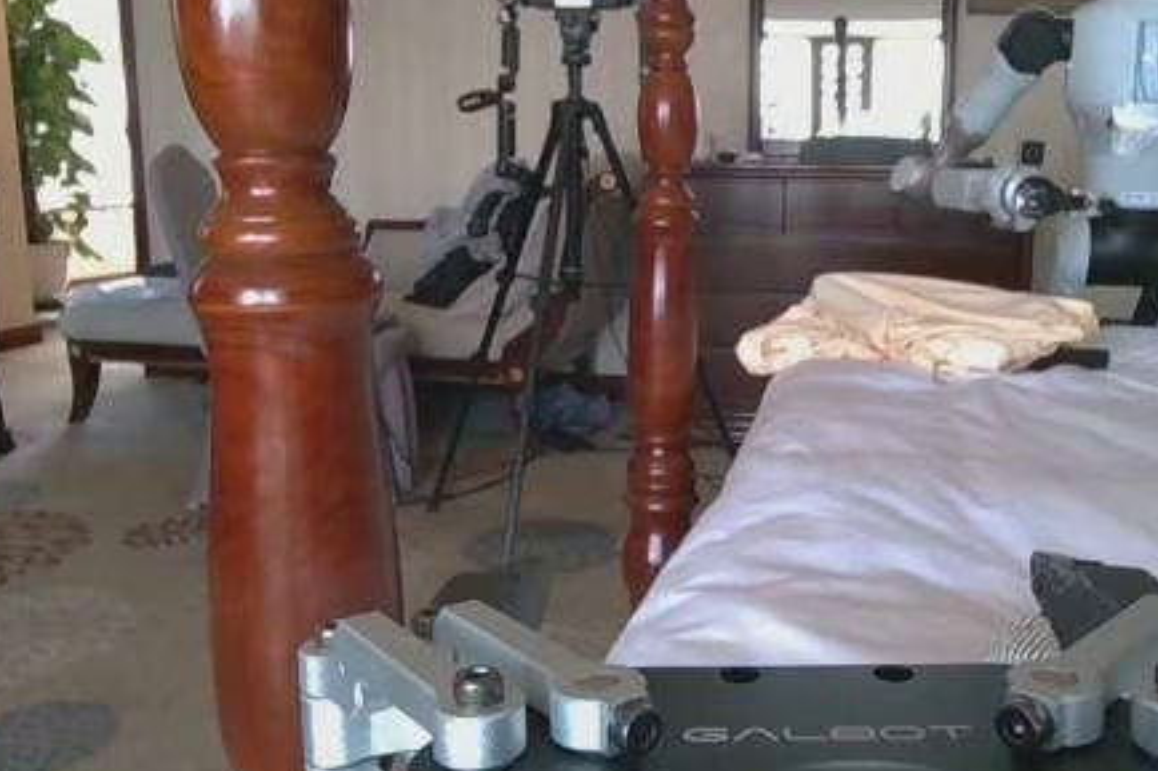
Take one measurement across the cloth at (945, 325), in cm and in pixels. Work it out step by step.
Physical size ≈ 47.3 cm
Edges: (770, 323), (1098, 328)
Apparent size = √((1098 − 770)² + (328 − 323)²) = 328 px
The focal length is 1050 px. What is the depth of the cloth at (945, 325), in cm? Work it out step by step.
Distance = focal length × physical size / apparent size = 1050 × 47.3 / 328 = 151.4 cm
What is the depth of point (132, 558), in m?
2.32
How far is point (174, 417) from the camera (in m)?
3.51
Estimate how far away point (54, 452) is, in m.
3.10
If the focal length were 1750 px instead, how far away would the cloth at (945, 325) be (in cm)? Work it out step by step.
Distance = focal length × physical size / apparent size = 1750 × 47.3 / 328 = 252.4 cm
